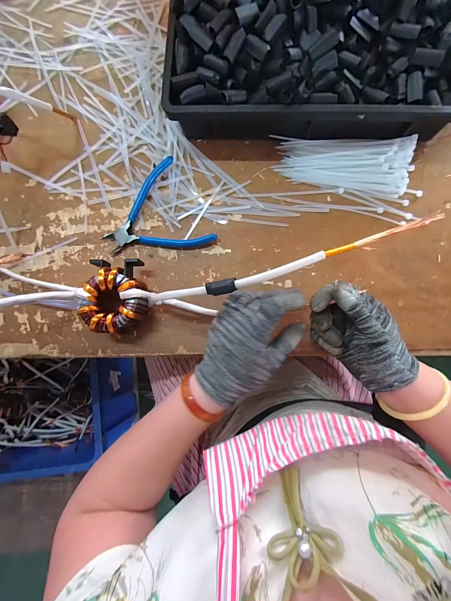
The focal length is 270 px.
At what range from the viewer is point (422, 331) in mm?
321

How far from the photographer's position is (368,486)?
19.9 cm

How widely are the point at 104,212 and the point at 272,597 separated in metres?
0.44

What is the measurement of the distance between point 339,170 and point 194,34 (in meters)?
0.24

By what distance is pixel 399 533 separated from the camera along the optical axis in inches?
6.74

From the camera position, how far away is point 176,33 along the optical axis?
1.136ft

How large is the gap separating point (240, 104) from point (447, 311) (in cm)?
36.5

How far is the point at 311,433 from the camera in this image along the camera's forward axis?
228 mm

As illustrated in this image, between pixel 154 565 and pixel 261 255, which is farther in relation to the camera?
pixel 261 255

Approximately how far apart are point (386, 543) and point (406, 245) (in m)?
0.32

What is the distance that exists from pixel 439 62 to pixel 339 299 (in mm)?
311

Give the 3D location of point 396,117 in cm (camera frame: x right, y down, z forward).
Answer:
(20.5, -21.8, 31.1)

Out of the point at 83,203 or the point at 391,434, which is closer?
the point at 391,434

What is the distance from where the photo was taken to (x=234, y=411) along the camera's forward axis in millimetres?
421

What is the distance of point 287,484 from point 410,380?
153 millimetres

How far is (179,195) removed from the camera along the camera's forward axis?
38.4 centimetres

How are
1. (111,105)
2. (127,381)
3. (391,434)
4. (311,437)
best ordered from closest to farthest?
(391,434), (311,437), (111,105), (127,381)

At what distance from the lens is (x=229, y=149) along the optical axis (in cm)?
38.9

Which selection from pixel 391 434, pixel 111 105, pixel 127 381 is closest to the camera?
pixel 391 434

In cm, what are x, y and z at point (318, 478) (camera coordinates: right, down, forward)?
(8.0, 15.3, 22.0)

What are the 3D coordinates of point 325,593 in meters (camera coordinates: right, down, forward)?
(0.071, 0.206, 0.178)

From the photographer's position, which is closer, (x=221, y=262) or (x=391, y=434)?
(x=391, y=434)

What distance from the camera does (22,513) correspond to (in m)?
0.95
